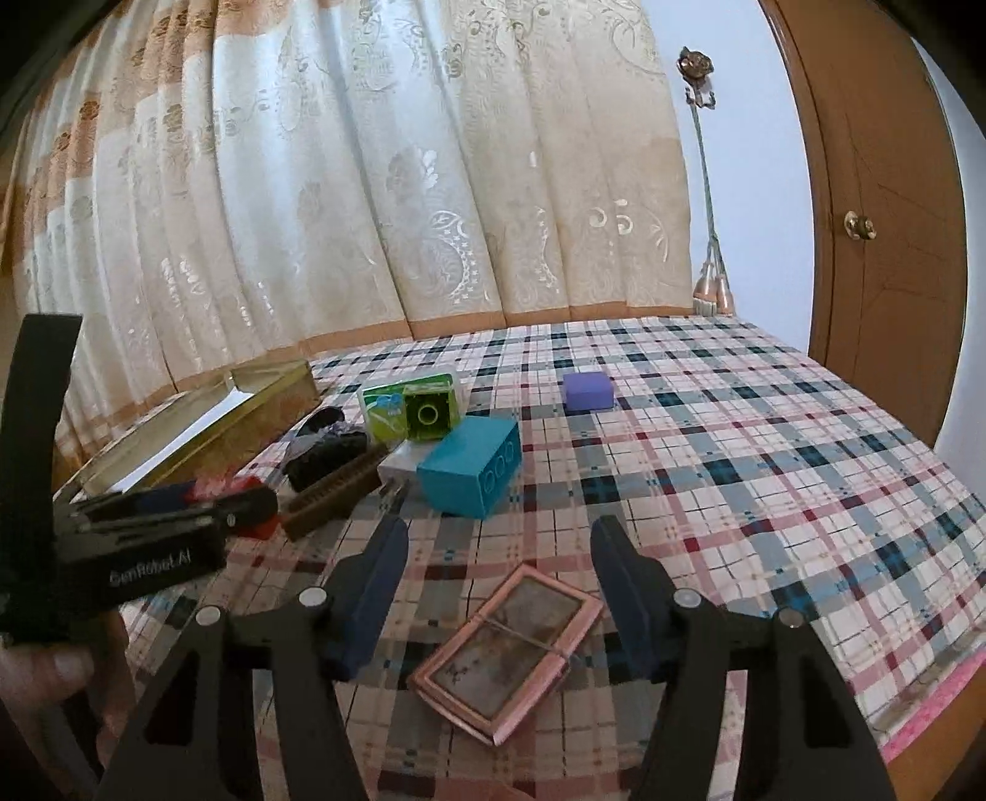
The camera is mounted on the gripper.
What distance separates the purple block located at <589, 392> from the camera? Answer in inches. roughly 11.8 in
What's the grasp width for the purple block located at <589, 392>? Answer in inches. roughly 1.7 in
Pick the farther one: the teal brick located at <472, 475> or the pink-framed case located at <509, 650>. the teal brick
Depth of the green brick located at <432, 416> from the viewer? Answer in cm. roughly 24.8 cm
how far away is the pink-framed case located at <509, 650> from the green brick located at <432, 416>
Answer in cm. roughly 16.2 cm
